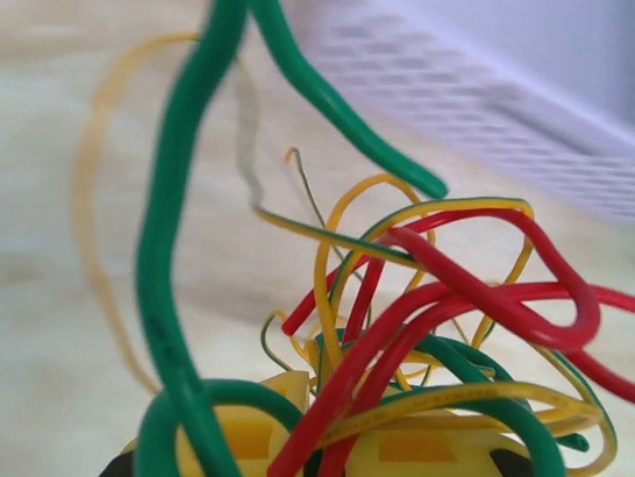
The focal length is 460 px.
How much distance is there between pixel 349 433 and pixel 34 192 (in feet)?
0.57

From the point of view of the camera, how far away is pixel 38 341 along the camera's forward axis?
17.2cm

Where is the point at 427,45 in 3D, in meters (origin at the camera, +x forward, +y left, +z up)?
(0.175, -0.043, 0.075)

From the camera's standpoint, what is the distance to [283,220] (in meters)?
0.21

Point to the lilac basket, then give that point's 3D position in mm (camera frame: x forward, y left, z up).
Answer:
[516,100], at (191, -85, 58)

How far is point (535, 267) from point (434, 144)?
0.09 m

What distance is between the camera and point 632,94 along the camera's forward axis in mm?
320

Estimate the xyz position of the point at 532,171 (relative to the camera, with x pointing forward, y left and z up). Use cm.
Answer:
(25.7, -12.2, 3.8)

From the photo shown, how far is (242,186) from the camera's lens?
0.705 feet

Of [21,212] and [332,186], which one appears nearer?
[21,212]

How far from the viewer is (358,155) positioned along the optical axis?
24.3 centimetres

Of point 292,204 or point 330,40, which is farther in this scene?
point 292,204

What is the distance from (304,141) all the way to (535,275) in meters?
0.16

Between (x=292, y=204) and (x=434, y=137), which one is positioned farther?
(x=434, y=137)

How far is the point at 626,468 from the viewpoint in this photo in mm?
260

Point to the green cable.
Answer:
(168,240)

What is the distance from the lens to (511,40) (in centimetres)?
30.6

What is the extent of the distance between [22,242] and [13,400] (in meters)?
0.06

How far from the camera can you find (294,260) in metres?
0.22
